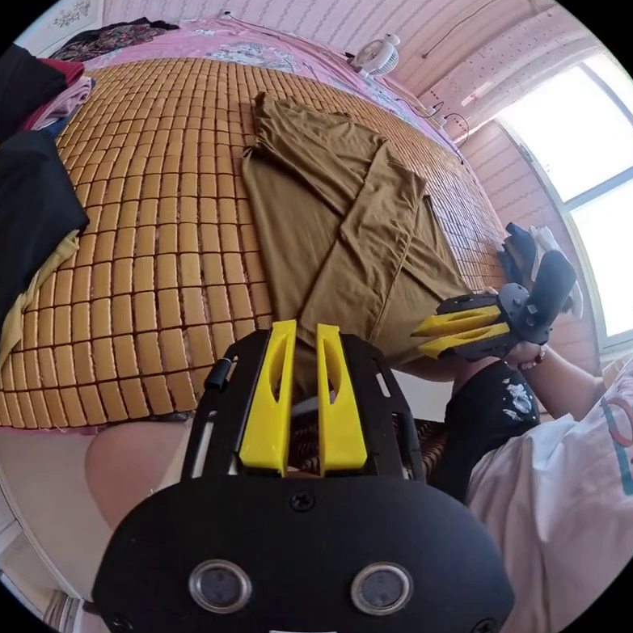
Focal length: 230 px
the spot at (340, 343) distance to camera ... 4.1 inches.
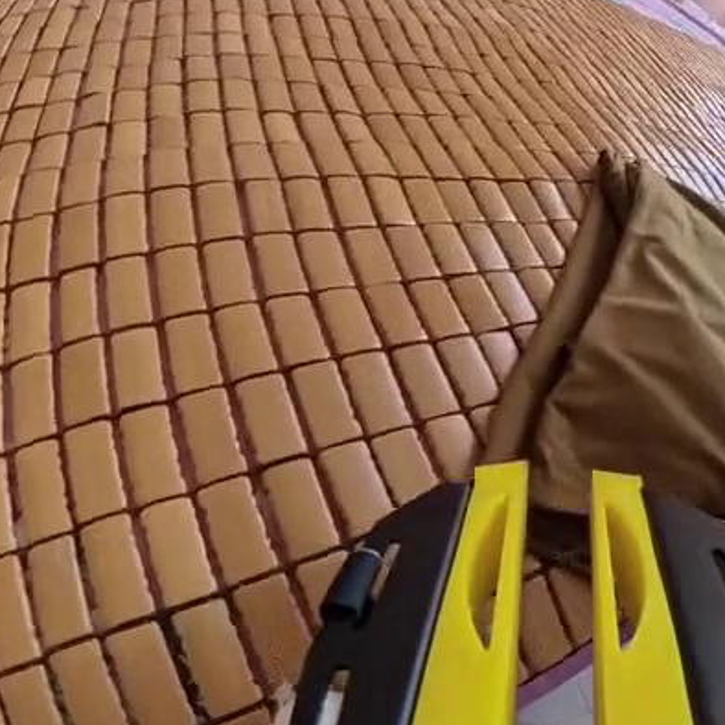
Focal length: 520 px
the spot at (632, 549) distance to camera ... 3.2 inches.
